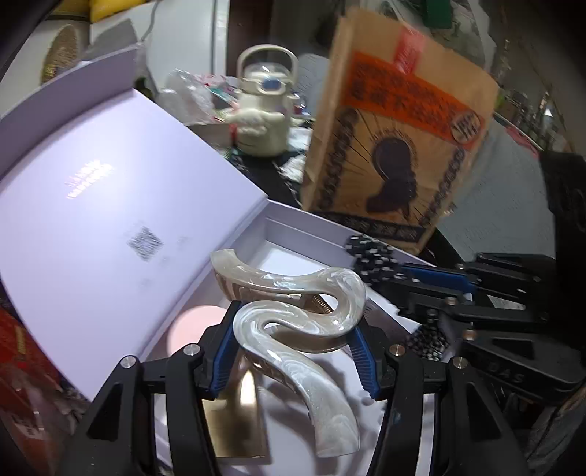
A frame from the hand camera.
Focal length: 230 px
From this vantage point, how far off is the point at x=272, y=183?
Close to 12.6 in.

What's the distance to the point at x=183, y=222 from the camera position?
That's 6.0 in.

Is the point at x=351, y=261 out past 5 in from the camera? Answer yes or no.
Yes

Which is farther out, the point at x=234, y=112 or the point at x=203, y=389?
The point at x=234, y=112 is further.

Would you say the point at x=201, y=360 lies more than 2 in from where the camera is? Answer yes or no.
Yes

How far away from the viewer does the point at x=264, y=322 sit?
About 3.6 in.

